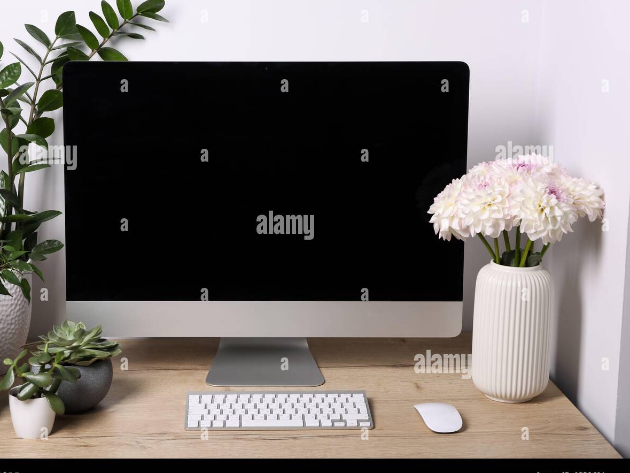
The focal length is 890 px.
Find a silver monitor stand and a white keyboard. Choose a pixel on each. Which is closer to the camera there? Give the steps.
Silver monitor stand: pixel (264, 363), depth ~ 151.2 cm
White keyboard: pixel (278, 410), depth ~ 133.3 cm
Depths: 133.3 < 151.2
Closer to the camera: white keyboard
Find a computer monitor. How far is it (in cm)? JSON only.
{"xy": [263, 206], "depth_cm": 145.1}
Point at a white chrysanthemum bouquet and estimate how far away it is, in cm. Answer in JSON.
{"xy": [515, 207], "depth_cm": 133.4}
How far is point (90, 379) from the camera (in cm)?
132.3
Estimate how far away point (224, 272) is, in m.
1.461
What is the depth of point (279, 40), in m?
1.641
